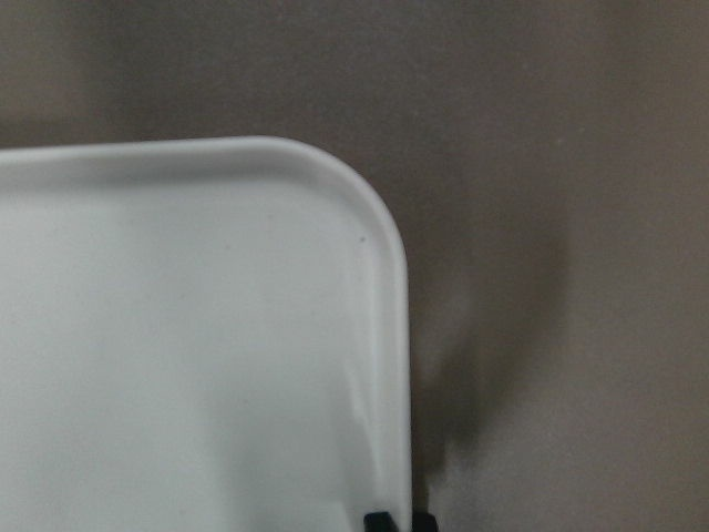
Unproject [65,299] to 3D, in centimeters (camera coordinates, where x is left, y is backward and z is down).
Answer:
(7.3, -12.8, 0.9)

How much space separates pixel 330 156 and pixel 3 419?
108 mm

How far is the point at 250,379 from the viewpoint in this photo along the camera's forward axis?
0.134 meters

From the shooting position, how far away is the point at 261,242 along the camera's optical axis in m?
0.130

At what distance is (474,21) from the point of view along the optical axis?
0.126 metres

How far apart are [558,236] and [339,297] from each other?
0.062m

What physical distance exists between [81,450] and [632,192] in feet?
0.527

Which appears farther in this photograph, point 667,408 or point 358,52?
point 667,408

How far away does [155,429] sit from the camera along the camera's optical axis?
0.439ft

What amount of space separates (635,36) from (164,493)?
0.557ft

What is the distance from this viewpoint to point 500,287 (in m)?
0.141

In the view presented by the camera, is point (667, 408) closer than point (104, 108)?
No

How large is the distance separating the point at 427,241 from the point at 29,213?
0.100m

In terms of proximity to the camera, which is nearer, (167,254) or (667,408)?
(167,254)

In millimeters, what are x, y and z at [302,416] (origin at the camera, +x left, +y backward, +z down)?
(14, -136, 40)

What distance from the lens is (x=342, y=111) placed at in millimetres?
129

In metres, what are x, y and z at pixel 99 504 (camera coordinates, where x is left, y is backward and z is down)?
(0.068, -0.135, 0.064)

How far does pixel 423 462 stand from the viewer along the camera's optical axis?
151 mm

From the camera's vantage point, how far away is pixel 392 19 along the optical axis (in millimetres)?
125

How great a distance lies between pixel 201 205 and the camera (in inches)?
5.02

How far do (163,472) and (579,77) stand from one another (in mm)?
149
